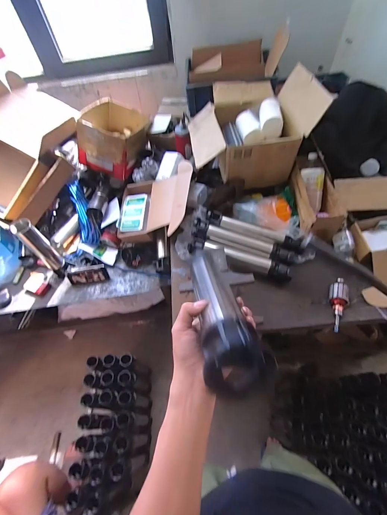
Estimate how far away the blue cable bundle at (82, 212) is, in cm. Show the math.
Edge pixels: (76, 179), (92, 245)
Physical size ≈ 30.0 cm
Size in the image = sqrt((92 - 76)^2 + (245 - 179)^2) = 68 px
Focal length ≈ 260 px
Depth = focal length * physical size / size in the image = 260 * 30.0 / 68 = 114.7 cm
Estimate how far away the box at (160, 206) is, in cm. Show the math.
Edge pixels: (189, 161), (122, 240)
Physical size ≈ 42.2 cm
Size in the image = sqrt((189 - 122)^2 + (240 - 161)^2) = 104 px
Depth = focal length * physical size / size in the image = 260 * 42.2 / 104 = 105.5 cm
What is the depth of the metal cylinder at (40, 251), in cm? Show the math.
Edge pixels: (11, 223), (64, 276)
Physical size ≈ 28.6 cm
Size in the image = sqrt((64 - 11)^2 + (276 - 223)^2) = 75 px
Depth = focal length * physical size / size in the image = 260 * 28.6 / 75 = 99.1 cm
